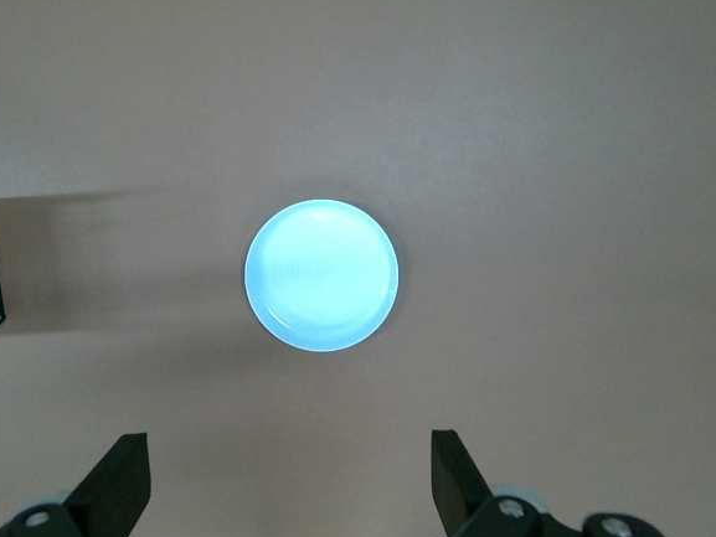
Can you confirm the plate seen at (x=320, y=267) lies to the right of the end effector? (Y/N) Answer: Y
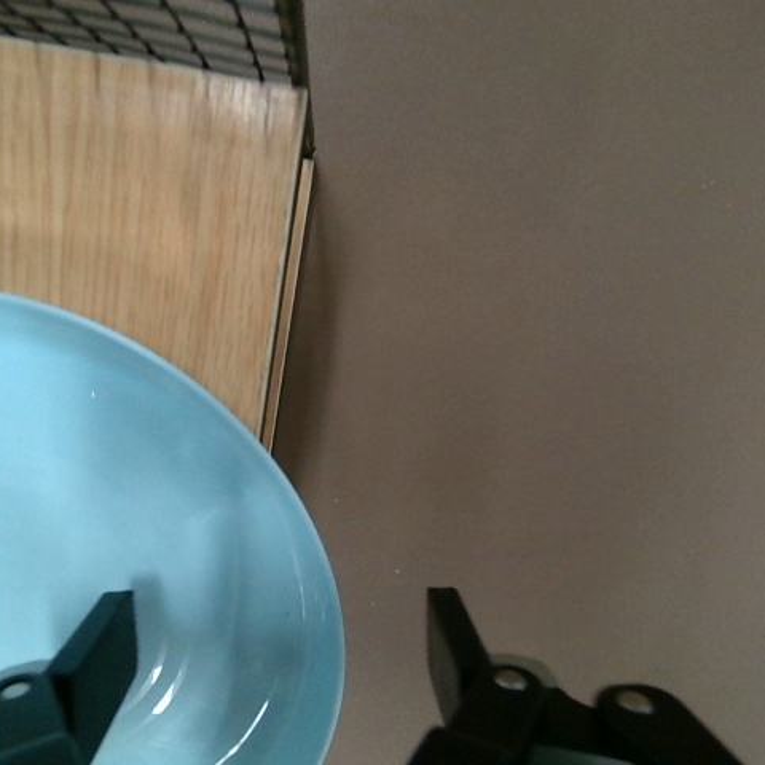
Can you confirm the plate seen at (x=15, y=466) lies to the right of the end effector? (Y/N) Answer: N
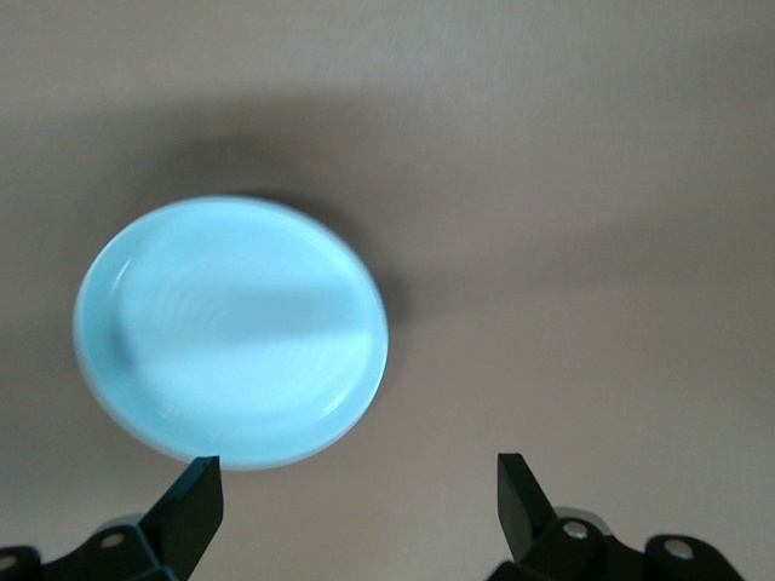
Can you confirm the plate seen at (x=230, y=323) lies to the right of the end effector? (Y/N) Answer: N
